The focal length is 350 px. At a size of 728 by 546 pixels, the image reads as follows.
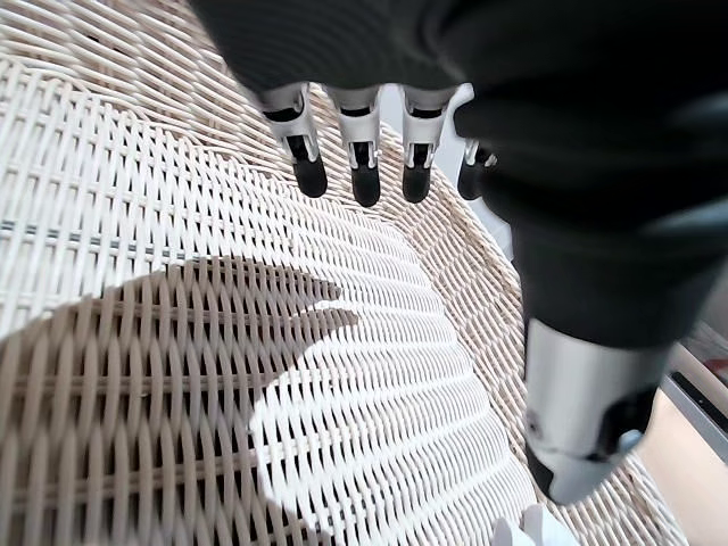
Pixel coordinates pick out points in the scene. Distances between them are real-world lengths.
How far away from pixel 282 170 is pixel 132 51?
0.315ft

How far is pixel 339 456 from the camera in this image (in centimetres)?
14.9

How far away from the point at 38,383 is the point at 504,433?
25.4 centimetres

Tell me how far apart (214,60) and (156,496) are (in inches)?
7.90

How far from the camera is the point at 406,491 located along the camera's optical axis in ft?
0.531

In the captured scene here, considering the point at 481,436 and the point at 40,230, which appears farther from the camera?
the point at 481,436

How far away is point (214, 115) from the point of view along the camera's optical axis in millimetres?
203

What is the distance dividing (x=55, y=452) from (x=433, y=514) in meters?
0.147

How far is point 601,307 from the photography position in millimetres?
55

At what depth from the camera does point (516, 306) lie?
0.284 metres

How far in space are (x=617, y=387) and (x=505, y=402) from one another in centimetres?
22.2

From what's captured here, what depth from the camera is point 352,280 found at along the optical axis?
0.233m

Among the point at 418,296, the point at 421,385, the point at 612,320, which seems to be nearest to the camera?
the point at 612,320

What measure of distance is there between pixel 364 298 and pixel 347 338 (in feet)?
0.138

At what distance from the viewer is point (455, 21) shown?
0.169 ft

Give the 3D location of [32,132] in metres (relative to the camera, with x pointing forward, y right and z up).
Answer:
(0.135, -0.130, 0.062)

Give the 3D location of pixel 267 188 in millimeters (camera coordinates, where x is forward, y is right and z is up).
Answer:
(229, -67, 68)

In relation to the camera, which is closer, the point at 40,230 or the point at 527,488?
the point at 40,230

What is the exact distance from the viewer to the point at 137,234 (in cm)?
14.4

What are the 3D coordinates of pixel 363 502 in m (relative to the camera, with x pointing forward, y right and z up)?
(0.144, -0.003, -0.084)

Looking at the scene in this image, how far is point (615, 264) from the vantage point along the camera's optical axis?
5.0 cm

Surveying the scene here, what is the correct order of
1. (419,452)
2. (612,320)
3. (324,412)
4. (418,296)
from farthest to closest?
(418,296), (419,452), (324,412), (612,320)

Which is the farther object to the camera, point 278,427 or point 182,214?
point 182,214
